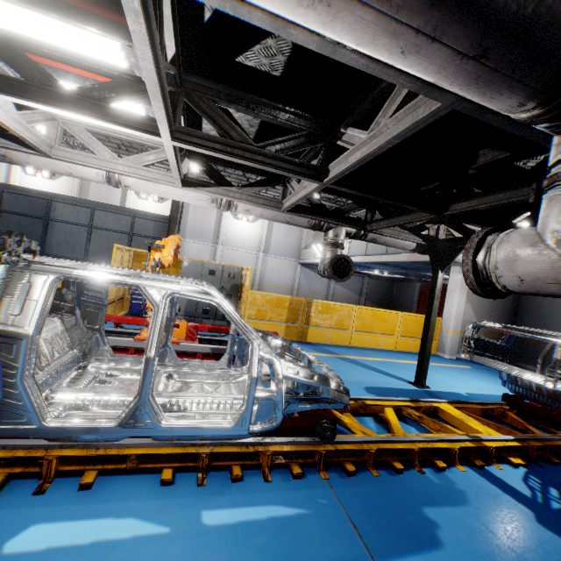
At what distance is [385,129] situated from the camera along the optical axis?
2.55 metres

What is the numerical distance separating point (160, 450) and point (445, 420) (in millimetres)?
4699

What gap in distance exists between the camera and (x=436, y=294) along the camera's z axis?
6.69 meters

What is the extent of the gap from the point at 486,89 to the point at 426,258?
1213 centimetres

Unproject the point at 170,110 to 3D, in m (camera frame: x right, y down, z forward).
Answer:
(-1.12, -1.73, 2.85)

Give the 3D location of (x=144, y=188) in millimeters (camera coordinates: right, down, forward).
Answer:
(-2500, -1696, 5145)

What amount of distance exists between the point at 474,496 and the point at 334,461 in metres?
1.58

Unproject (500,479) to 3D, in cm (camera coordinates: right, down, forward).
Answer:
(275, 250, 352)

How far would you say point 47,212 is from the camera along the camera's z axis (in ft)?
48.0

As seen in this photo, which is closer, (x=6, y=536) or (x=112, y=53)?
(x=6, y=536)

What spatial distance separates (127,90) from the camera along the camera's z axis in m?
3.07

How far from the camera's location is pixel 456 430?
4312 mm

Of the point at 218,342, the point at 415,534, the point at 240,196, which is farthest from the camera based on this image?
the point at 218,342

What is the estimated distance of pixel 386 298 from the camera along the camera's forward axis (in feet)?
105

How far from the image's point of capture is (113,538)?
2037mm

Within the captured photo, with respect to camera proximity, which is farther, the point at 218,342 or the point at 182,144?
the point at 218,342

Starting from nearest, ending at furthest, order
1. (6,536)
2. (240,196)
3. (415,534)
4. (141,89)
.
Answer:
(6,536) → (415,534) → (141,89) → (240,196)

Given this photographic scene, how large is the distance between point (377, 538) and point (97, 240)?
17458mm

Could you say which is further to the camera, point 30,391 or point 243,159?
point 243,159

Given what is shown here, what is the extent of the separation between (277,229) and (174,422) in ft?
86.0

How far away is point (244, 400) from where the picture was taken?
2.75 metres

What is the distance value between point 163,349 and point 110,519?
7.08 feet

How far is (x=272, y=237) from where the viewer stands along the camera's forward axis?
27891 millimetres
